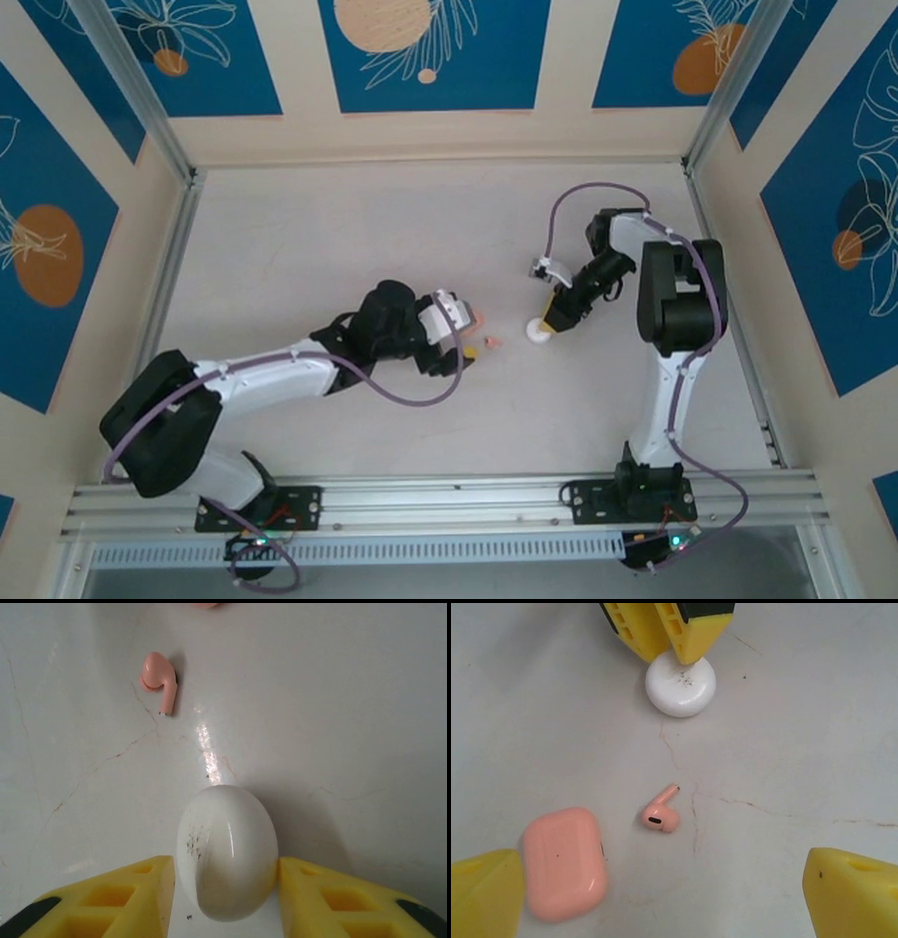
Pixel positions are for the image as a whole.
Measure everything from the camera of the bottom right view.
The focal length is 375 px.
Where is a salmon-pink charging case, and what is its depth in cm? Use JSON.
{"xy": [564, 863], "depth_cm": 20.2}
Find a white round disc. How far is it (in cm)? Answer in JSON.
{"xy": [681, 685], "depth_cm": 25.8}
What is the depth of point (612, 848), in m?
0.224
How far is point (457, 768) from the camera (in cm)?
27.2
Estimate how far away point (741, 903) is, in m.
0.198
